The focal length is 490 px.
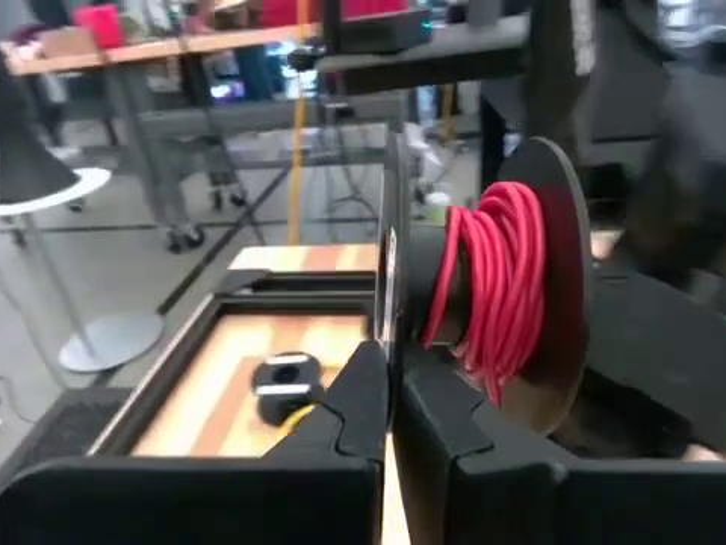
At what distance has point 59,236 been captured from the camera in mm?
2916

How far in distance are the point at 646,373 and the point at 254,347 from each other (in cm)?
45.3

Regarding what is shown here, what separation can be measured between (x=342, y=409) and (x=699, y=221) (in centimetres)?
15.8

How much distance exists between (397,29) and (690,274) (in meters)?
0.694

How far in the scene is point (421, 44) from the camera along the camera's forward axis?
0.806m

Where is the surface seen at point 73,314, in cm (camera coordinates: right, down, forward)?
(-107.4, 15.4, 175.2)

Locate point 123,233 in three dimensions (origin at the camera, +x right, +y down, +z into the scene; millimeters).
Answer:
(-1426, -229, 2836)

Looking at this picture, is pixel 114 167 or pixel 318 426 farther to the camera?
pixel 114 167

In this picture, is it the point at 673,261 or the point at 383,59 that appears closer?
the point at 673,261

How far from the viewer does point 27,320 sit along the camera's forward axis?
2066 millimetres

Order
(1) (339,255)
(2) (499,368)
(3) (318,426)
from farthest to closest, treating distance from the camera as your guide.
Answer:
(1) (339,255)
(2) (499,368)
(3) (318,426)

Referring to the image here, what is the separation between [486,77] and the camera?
814 mm

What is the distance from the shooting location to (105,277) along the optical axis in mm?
2355

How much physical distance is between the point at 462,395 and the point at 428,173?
2435 mm

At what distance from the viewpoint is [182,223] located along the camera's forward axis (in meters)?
2.527

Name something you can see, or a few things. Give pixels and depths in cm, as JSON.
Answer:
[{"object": "round black reel", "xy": [540, 288], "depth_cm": 10.8}]

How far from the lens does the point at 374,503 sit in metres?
0.035

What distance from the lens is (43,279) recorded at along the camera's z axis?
7.876 feet
